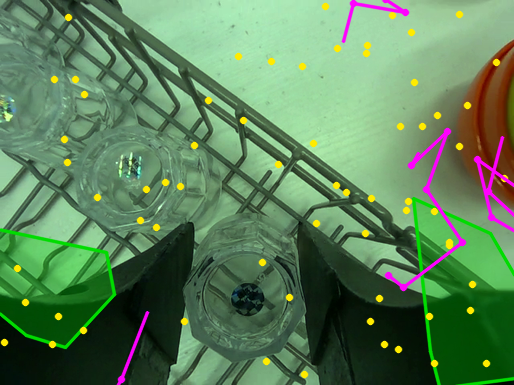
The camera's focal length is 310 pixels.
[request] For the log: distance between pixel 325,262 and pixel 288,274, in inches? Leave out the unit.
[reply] 1.5
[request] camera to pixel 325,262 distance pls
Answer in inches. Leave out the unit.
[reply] 3.8
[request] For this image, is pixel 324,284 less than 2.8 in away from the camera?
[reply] No
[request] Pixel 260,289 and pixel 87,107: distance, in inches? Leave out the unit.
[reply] 4.9
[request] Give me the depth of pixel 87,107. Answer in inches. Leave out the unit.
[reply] 6.2
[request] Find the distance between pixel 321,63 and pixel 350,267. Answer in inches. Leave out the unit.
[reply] 6.9
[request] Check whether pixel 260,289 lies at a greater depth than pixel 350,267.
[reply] Yes
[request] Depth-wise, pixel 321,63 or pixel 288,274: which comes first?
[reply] pixel 288,274
